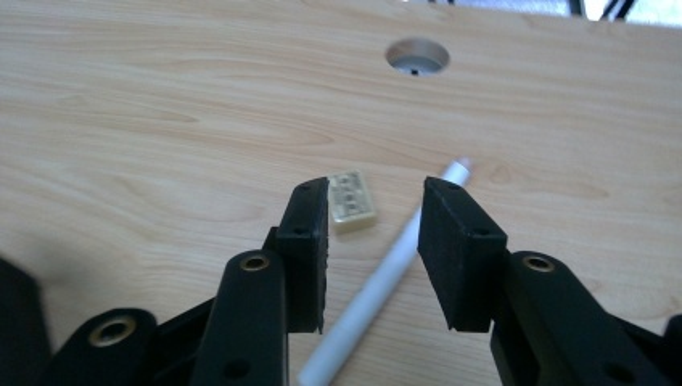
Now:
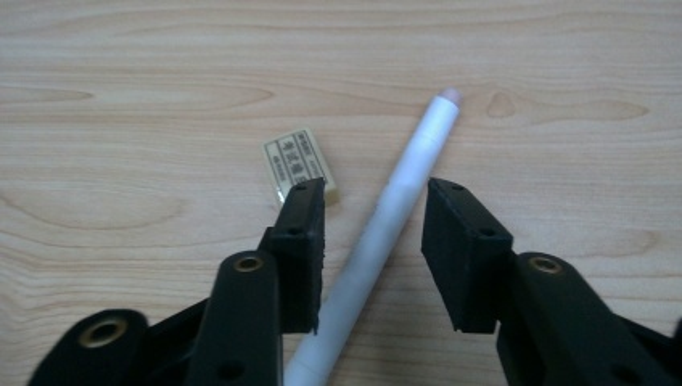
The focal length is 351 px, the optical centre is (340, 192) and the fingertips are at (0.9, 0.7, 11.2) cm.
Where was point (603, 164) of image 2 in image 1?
[570, 228]
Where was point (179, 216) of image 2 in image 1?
[257, 218]
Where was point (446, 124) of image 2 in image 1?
[459, 182]
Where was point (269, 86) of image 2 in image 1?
[330, 133]
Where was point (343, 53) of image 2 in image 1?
[388, 118]
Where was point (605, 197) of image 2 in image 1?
[567, 251]
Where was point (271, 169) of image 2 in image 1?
[329, 195]
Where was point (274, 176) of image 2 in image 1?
[332, 200]
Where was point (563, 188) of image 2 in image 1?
[538, 241]
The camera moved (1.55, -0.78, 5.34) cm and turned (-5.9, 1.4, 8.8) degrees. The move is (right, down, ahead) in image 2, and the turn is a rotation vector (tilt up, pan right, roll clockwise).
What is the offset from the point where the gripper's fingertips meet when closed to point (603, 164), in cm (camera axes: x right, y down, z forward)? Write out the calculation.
In image 1: (570, 228)
Lens distortion: small
With the camera's turn undone = (570, 228) rotated by (5.9, -1.4, -8.8) degrees = (558, 157)
Disparity in x = 558 - 603 = -45 px
Pixels from centre = 558 - 340 = 218 px
Depth = (focal length * move right - pixels from centre * move ahead) / disparity = (351 * 1.55 - 218 * 5.34) / (-45) = (544.05 - 1164.12) / (-45) = -620.07 / (-45) = 13.8 cm
Right of the camera = (x - centre x) * depth / focal length = (603 - 340) * 13.8 / 351 = 10.3 cm
Down from the camera = (y - centre y) * depth / focal length = (164 - 192) * 13.8 / 351 = -1.1 cm
From the fingertips = (right, down, depth) - fingertips = (10.3, -1.1, 13.8) - (0.9, 0.7, 11.2) = (9.4, -1.8, 2.6) cm
Would closing now pinch that exact spot? no
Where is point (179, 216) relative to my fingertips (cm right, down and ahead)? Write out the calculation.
In image 1: (257, 218)
Lens distortion: small
With the camera's turn undone = (257, 218) rotated by (5.9, -1.4, -8.8) degrees = (250, 195)
Disparity in x = 250 - 179 = 71 px
Pixels from centre = 250 - 340 = -90 px
Depth = (focal length * move right - pixels from centre * move ahead) / disparity = (351 * 1.55 - (-90) * 5.34) / 71 = (544.05 - (-480.6)) / 71 = 1024.65 / 71 = 14.4 cm
Right of the camera = (x - centre x) * depth / focal length = (179 - 340) * 14.4 / 351 = -6.6 cm
Down from the camera = (y - centre y) * depth / focal length = (216 - 192) * 14.4 / 351 = 1.0 cm
From the fingertips = (right, down, depth) - fingertips = (-6.6, 1.0, 14.4) - (0.9, 0.7, 11.2) = (-7.5, 0.3, 3.2) cm
Would closing now pinch that exact spot? no
